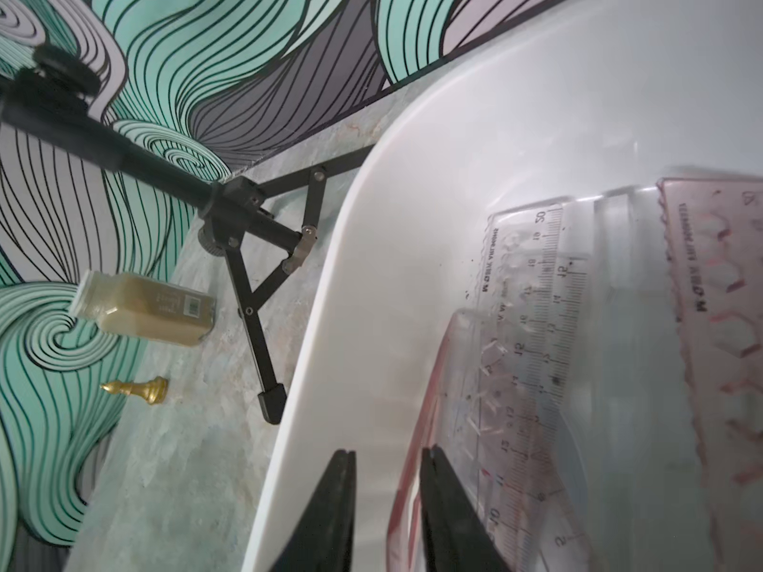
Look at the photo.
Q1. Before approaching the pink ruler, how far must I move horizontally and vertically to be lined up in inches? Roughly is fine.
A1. 4 inches to the right, then 1 inch up.

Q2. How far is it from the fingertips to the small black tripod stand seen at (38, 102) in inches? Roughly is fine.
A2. 7 inches.

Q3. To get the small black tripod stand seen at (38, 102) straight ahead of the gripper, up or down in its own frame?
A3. Move the gripper up.

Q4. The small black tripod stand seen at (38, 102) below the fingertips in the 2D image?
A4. No.

